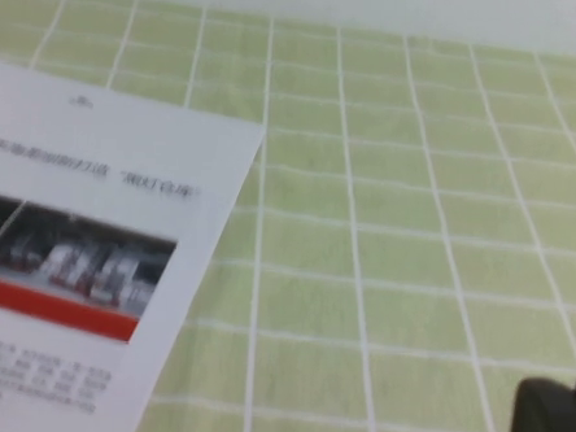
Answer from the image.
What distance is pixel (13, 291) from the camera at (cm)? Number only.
32.2
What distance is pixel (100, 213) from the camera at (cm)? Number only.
37.2
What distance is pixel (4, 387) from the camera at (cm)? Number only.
28.4
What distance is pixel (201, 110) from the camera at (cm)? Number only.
46.3
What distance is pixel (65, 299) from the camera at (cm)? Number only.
32.4
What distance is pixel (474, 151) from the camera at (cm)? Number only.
47.9
